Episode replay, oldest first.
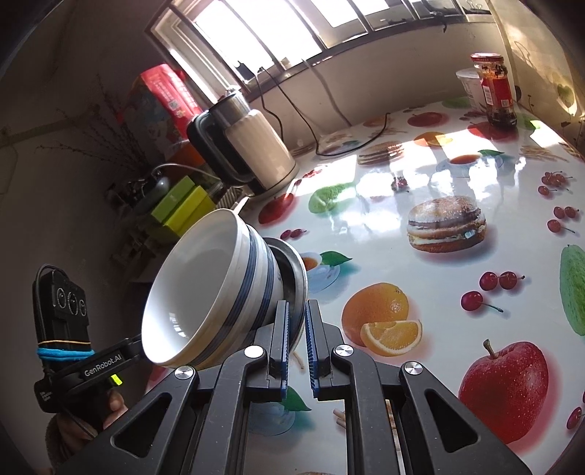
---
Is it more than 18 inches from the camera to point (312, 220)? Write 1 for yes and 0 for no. 0
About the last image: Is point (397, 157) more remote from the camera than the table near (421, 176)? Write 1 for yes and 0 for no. 1
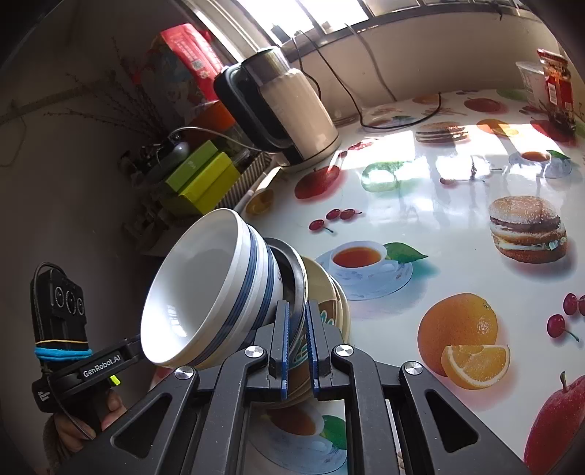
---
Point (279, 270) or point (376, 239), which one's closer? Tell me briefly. Closer: point (279, 270)
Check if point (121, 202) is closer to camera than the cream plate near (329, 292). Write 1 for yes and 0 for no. 0
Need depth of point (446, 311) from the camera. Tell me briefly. Maybe 5.3 inches.
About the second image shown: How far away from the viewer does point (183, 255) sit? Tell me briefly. Looks like 6.8 inches.
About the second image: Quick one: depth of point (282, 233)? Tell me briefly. I'd estimate 12.2 inches.
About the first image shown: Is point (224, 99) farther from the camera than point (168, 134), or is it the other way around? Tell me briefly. Point (168, 134), it's more distant.
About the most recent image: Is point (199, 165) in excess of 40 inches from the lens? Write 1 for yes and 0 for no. 0
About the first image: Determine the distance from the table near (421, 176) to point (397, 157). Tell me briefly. About 3.0 inches.
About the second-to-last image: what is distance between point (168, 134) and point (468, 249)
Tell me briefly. ~30.3 inches
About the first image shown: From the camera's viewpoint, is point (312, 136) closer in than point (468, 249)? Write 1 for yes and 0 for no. 0
